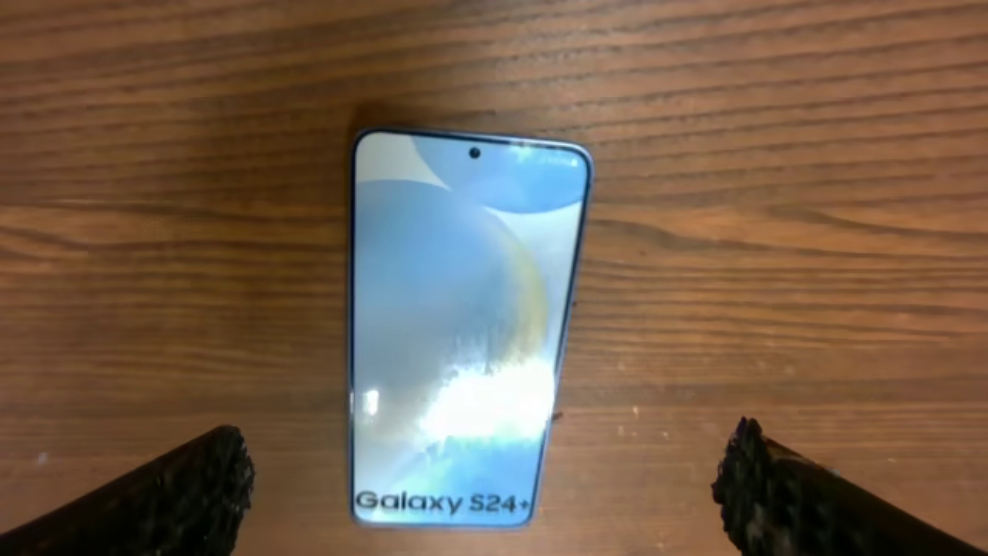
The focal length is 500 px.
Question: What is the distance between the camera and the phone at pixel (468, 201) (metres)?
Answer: I'd say 0.154 metres.

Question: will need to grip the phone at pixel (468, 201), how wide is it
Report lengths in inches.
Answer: 2.9 inches

